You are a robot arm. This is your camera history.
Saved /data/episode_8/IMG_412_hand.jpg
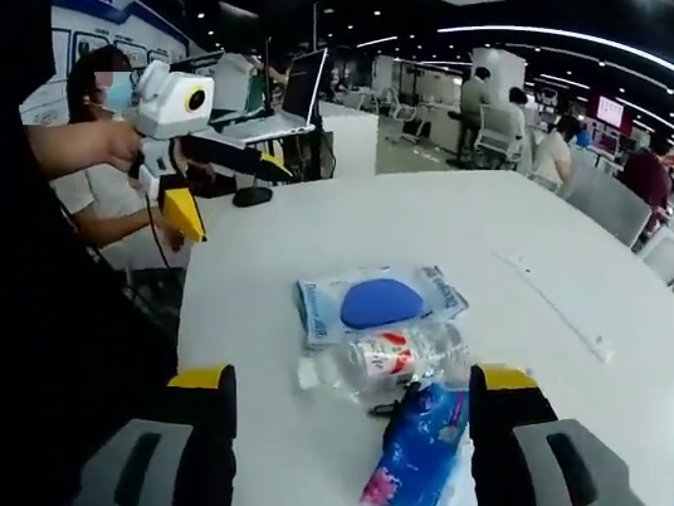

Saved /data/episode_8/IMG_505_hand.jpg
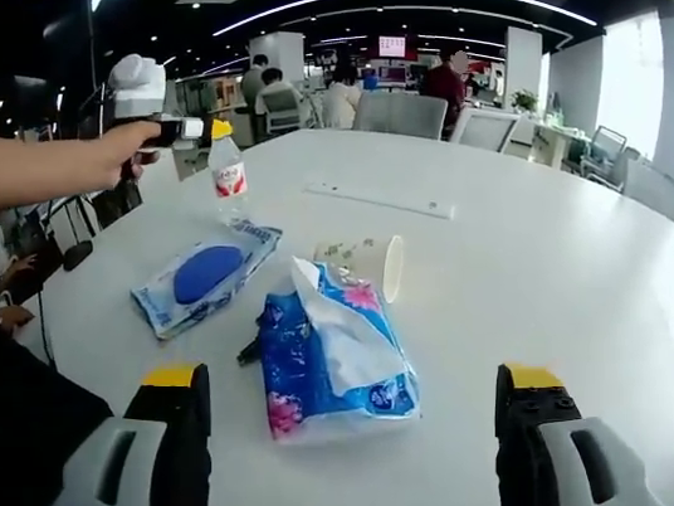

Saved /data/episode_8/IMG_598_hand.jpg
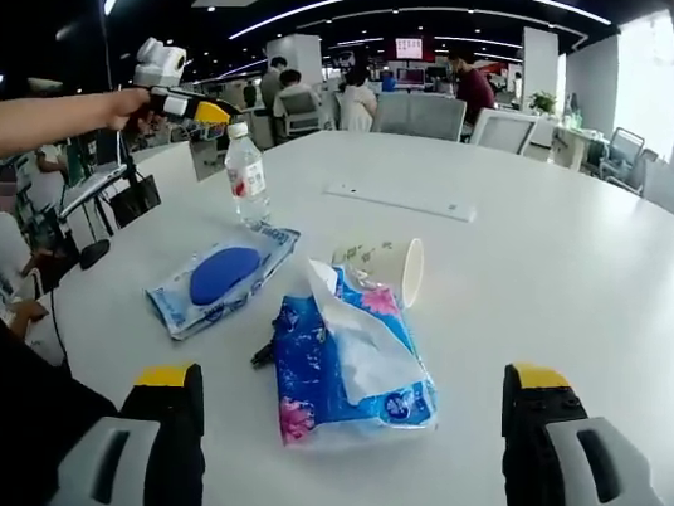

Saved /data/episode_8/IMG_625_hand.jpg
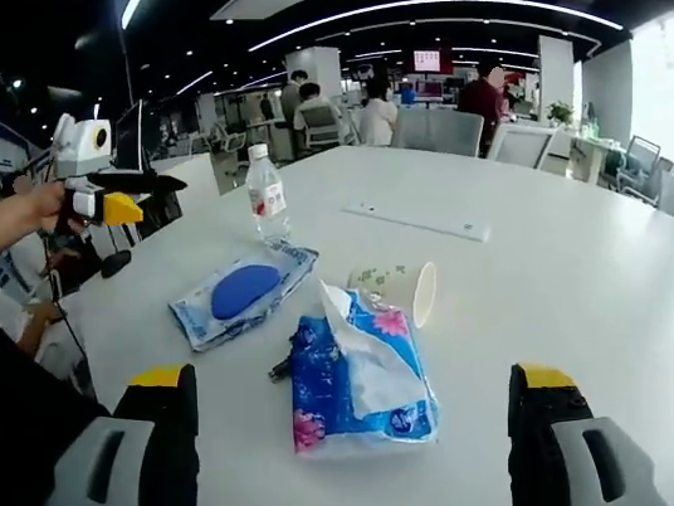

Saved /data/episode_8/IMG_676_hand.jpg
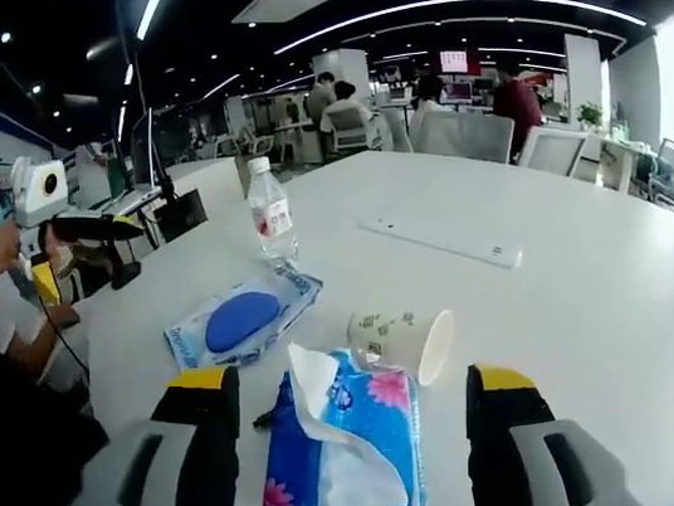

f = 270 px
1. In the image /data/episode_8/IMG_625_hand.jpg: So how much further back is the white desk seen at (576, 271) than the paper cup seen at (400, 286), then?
1.6 inches
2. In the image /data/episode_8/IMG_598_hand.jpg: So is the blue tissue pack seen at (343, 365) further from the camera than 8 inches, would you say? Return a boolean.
false
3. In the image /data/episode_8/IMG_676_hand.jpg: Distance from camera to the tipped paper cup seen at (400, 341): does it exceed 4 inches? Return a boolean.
true
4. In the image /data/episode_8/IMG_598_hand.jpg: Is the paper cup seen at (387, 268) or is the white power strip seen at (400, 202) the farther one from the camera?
the white power strip
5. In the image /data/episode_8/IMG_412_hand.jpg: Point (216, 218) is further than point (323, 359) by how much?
11.0 inches
